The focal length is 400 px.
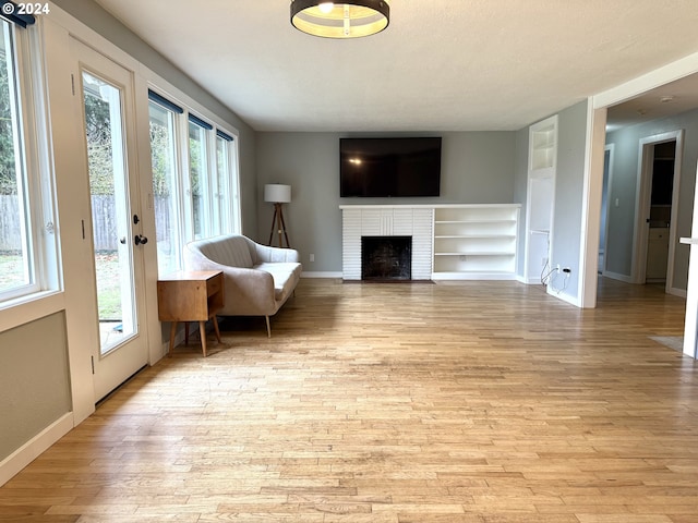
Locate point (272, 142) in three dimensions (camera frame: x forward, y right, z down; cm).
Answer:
(671, -128, -199)

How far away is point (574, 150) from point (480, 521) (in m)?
4.72

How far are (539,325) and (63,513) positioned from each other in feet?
12.9

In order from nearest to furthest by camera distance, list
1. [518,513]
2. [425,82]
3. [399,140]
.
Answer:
[518,513] → [425,82] → [399,140]

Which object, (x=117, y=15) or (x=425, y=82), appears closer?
(x=117, y=15)

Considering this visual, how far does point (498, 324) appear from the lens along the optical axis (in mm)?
4094

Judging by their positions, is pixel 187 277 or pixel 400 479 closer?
pixel 400 479

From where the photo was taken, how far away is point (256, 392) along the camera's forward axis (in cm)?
254

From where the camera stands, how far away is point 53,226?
2.03 meters

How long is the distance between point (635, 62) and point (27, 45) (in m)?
4.31

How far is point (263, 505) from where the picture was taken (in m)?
1.56

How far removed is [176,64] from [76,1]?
4.15 feet

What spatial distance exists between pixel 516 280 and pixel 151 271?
5.56 metres

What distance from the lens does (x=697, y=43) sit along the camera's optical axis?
3.04 m

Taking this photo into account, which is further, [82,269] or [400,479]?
[82,269]

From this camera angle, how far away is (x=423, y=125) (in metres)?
6.18

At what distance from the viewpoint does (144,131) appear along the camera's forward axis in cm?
296

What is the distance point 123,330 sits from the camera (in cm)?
277

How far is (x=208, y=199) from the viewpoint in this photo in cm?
463

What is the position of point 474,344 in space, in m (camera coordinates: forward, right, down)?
(3.46, 1.08, 0.72)

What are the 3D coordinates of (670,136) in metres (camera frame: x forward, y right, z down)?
(5.64, 4.49, -1.74)

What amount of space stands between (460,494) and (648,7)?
297 cm

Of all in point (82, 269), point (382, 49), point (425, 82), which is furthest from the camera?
point (425, 82)
